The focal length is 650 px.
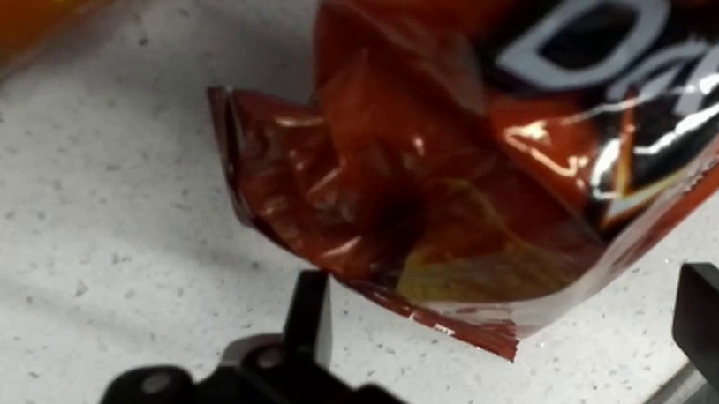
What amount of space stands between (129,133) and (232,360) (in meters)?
0.072

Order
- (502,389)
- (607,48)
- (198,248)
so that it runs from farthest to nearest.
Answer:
(502,389) > (198,248) > (607,48)

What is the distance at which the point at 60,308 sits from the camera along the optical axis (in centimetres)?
18.7

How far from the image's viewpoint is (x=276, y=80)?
158mm

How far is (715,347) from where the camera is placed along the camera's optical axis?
140mm

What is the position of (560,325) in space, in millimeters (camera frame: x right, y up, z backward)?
(63, -39, -200)

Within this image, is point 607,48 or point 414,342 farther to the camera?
point 414,342

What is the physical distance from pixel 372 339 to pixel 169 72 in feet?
0.322

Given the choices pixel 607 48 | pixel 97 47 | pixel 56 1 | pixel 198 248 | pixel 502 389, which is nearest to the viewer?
pixel 607 48

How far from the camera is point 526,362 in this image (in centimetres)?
20.8

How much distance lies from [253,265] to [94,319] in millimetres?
50

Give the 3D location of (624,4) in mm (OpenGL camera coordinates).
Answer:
(37, 28, -90)

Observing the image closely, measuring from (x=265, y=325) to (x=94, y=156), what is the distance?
0.221 feet

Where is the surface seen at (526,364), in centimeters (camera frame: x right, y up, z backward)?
(5.5, -5.3, -20.8)

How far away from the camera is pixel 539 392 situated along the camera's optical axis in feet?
0.704

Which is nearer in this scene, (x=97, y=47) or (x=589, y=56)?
(x=589, y=56)

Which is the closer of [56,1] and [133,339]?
[56,1]

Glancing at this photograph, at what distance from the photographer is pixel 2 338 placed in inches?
7.53

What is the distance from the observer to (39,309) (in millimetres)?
187

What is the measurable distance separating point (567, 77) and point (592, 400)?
0.525ft

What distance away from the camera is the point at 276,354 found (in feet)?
0.383

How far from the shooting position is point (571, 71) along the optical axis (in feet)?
0.303
